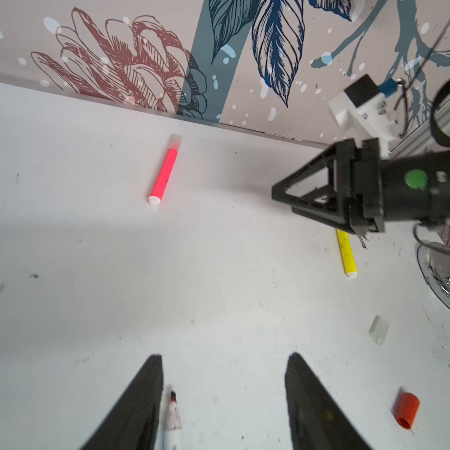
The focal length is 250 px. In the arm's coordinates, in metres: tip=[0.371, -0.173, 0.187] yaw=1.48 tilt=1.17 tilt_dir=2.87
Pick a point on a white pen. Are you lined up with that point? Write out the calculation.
White pen: pixel (172, 421)
Spot straight below the gripper: (143, 402)
Error right in the image: about 0.023 m
Error up in the image: about -0.013 m
Image right, in the arm's axes = (cos(yaw), sin(yaw)) = (cos(1.48), sin(1.48)) = (0.091, 0.996)
Image up, in the arm's axes = (-sin(yaw), cos(yaw)) = (-0.996, 0.091)
Move = error right * image right + error up * image up = 0.023 * (0.091, 0.996) + (-0.013) * (-0.996, 0.091) = (0.015, 0.022) m
Target = tip + move = (0.371, -0.173) + (0.015, 0.022) = (0.386, -0.151) m
Distance to move = sqrt(0.015^2 + 0.022^2) = 0.027 m
Lined up (within 0.02 m)? 0.027 >= 0.02, so no
